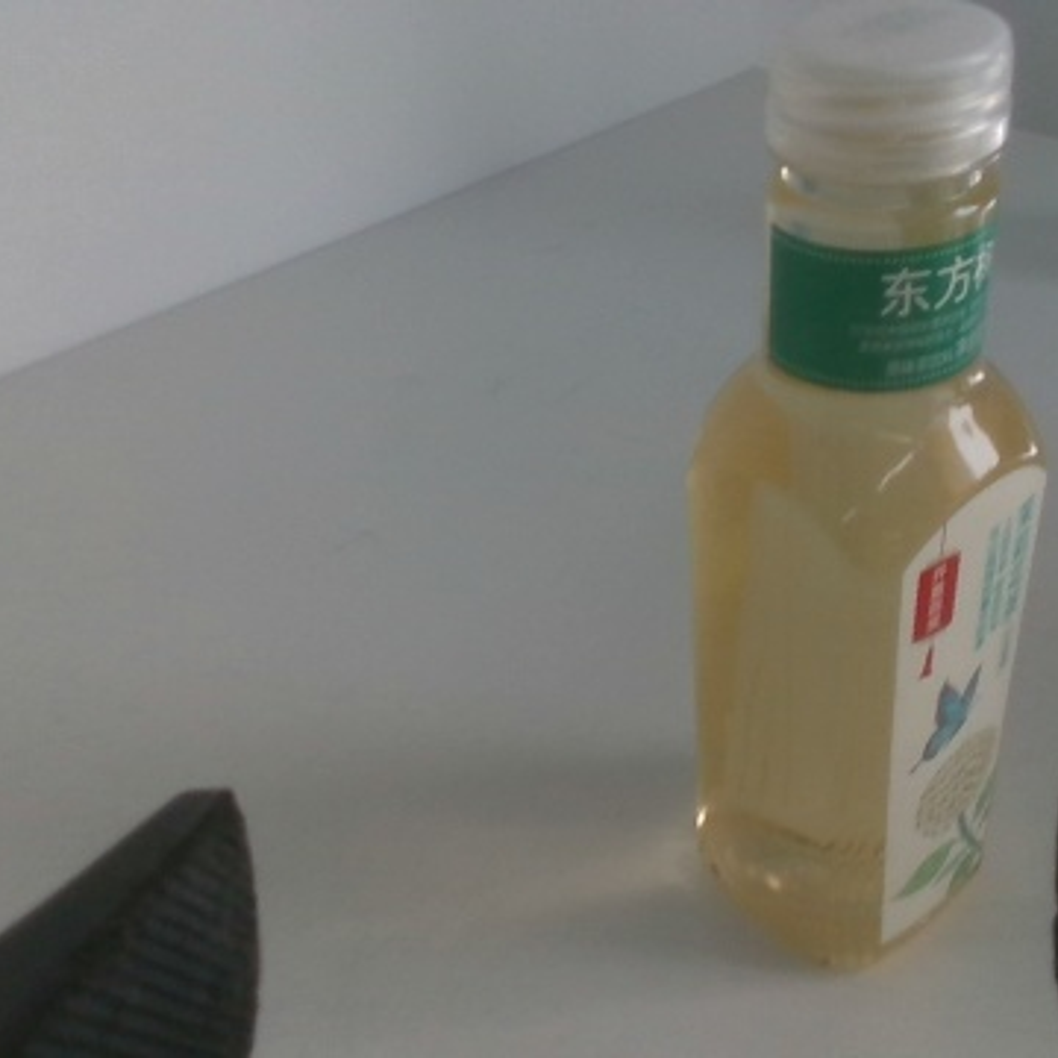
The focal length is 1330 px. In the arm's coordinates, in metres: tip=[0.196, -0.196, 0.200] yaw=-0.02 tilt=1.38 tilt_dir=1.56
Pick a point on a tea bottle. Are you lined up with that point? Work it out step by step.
Tea bottle: at (865, 530)
Spot straight below the gripper: below the picture
Gap right in the picture ≈ 0.037 m
Gap up in the picture ≈ 0.111 m
Picture right, in the arm's axes = (cos(yaw), sin(yaw)) = (cos(-0.02), sin(-0.02)) = (1.000, -0.020)
Picture up, in the arm's axes = (-sin(yaw), cos(yaw)) = (0.020, 1.000)
Move = gap right × picture right + gap up × picture up = 0.037 × (1.000, -0.020) + 0.111 × (0.020, 1.000) = (0.039, 0.110) m
Goal = tip + move = (0.196, -0.196) + (0.039, 0.110) = (0.235, -0.086) m
Distance to move = √(0.039² + 0.110²) = 0.117 m
Lined up (within 0.02 m)? 0.117 ≥ 0.02, so no
